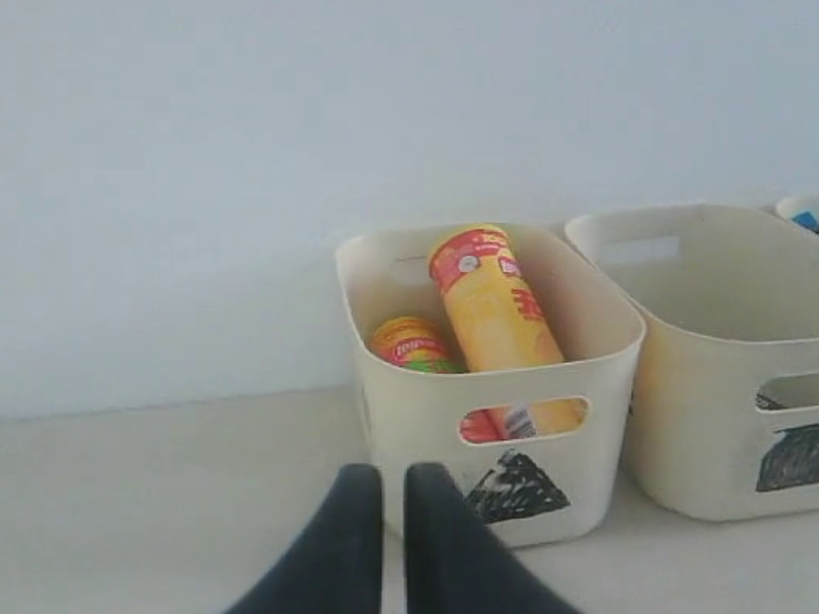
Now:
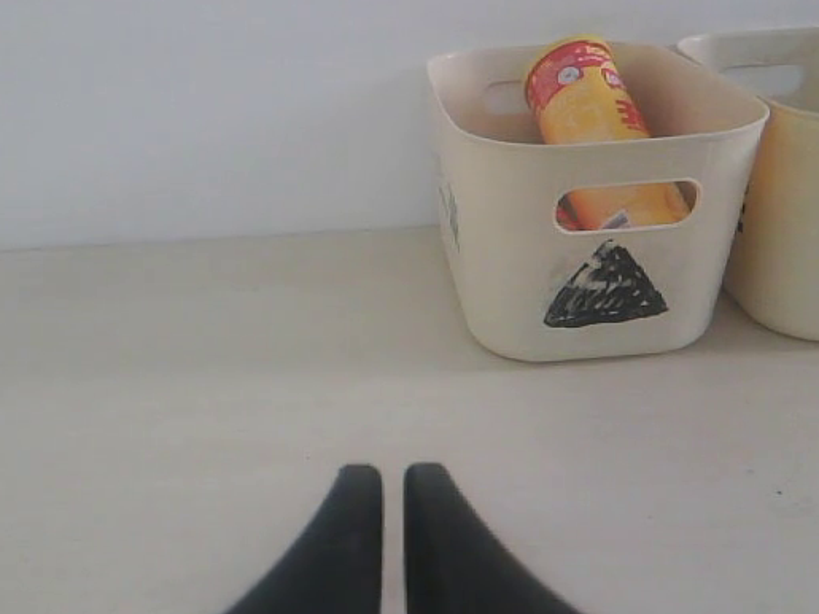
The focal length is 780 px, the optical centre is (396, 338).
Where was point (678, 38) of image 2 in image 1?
[565, 221]
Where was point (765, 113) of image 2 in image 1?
[642, 330]
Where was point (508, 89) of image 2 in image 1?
[414, 265]
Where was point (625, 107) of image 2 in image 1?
[521, 295]
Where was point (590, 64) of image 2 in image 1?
[487, 253]
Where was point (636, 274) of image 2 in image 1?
[539, 476]
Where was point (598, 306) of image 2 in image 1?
[506, 504]
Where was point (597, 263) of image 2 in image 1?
[501, 468]
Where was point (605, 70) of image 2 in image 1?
[501, 259]
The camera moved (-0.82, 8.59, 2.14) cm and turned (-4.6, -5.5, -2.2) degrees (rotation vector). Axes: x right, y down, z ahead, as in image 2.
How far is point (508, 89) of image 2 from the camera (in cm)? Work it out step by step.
Match in image 1: (414, 265)
Lens distortion: small
Corrected for the turn = (414, 265) rotated by (4.6, 5.5, 2.2) degrees = (494, 203)
Parallax in y = 203 - 89 = 114 px
Pixels from centre = 203 - 338 = -135 px
Depth = (focal length * move down - pixels from centre * move ahead) / parallax = (780 * 8.59 - (-135) * 2.14) / 114 = (6700.2 - (-288.9)) / 114 = 6989.1 / 114 = 61.3 cm
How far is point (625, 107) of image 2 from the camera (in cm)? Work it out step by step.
Match in image 1: (521, 295)
Lens distortion: small
Corrected for the turn = (521, 295) rotated by (4.6, 5.5, 2.2) degrees = (603, 237)
Parallax in y = 237 - 107 = 130 px
Pixels from centre = 237 - 338 = -101 px
Depth = (focal length * move down - pixels from centre * move ahead) / parallax = (780 * 8.59 - (-101) * 2.14) / 130 = (6700.2 - (-216.14)) / 130 = 6916.34 / 130 = 53.2 cm
